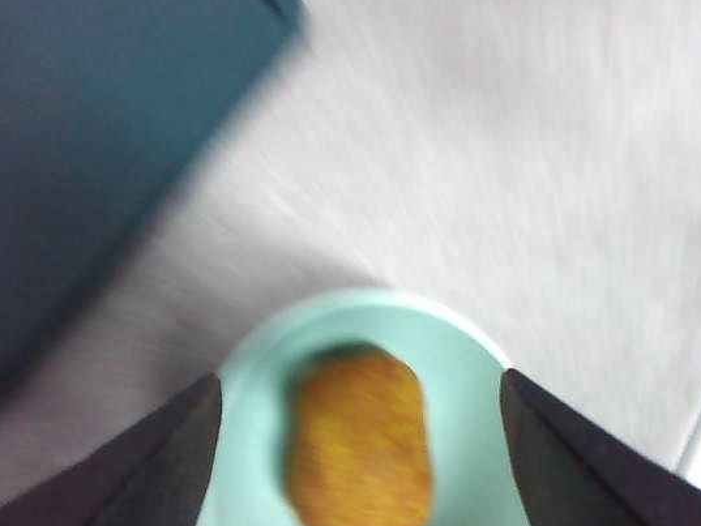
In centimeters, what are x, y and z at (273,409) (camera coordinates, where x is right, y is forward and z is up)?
(-3.2, 24.8, -6.0)

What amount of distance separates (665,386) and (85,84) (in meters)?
0.300

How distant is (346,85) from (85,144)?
12.3 centimetres

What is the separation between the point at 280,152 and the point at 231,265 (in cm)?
5.9

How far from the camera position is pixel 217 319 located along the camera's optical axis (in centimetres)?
25.4

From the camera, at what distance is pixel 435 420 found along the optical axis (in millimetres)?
248

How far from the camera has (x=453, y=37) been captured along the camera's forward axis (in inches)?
12.19

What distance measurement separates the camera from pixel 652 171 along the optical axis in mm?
308

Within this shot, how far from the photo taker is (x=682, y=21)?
0.337m

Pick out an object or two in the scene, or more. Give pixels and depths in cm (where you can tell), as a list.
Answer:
- yellow-brown fruit [360, 448]: 20.4 cm
- bowl [249, 376]

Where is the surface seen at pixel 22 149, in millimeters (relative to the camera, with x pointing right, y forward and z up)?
(-140, 256, 49)

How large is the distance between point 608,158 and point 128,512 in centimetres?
29.0

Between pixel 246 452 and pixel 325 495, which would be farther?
pixel 246 452

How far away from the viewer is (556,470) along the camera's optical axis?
0.094m

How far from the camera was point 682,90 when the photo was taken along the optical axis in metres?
0.325

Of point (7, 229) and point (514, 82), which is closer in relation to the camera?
point (7, 229)

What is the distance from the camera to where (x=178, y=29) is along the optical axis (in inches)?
11.10
